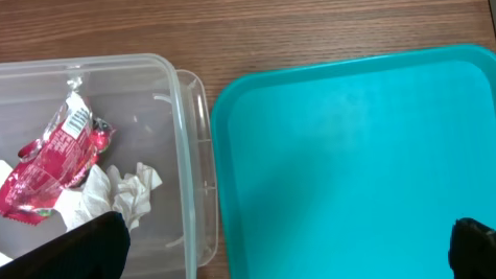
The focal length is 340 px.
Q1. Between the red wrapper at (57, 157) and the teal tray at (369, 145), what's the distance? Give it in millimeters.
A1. approximately 289 millimetres

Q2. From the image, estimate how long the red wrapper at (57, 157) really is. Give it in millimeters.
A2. approximately 118 millimetres

